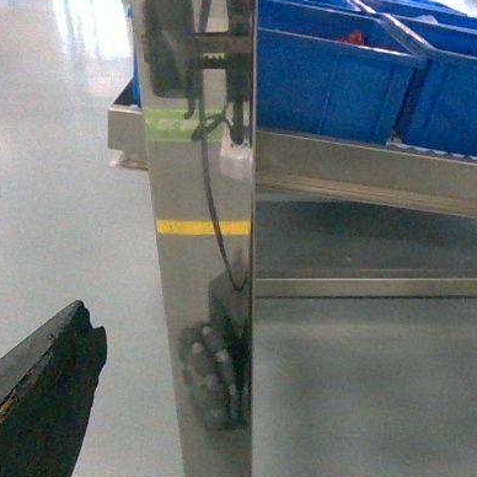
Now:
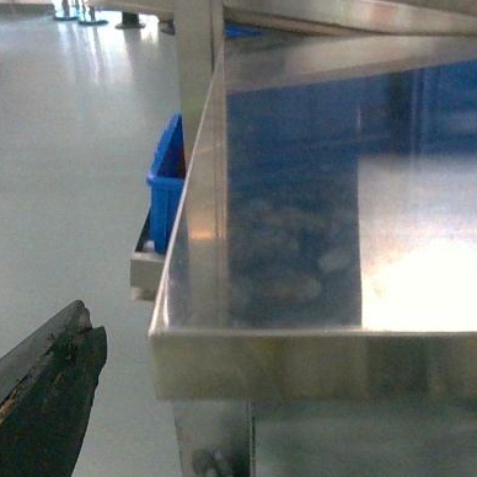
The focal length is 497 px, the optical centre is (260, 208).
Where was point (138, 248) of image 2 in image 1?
[115, 103]
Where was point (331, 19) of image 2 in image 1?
out of view
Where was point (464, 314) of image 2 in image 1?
out of view
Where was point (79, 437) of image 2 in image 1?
on the gripper
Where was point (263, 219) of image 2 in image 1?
out of view
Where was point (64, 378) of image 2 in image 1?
on the gripper
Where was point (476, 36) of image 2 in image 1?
out of view
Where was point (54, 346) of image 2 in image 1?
on the gripper
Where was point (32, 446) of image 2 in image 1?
on the gripper
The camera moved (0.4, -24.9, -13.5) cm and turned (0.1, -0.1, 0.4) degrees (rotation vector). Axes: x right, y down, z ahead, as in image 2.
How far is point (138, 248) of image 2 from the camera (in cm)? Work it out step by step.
Same point in image 1: (115, 103)
Lens distortion: small
Without the rotation = (115, 103) rotated by (-0.1, 0.1, -0.4) degrees = (115, 105)
Disparity in y = 105 - 248 = -143 px
Pixels from centre = 105 - 208 = -103 px
Depth = (focal length * move down - pixels from centre * move ahead) / disparity = (497 * (-24.9) - (-103) * (-13.5)) / (-143) = (-12375.3 - 1390.5) / (-143) = -13765.8 / (-143) = 96.3 cm
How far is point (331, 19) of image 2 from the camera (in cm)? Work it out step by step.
Same point in image 1: out of view, so can't triangulate
Depth ≈ 67.6 cm
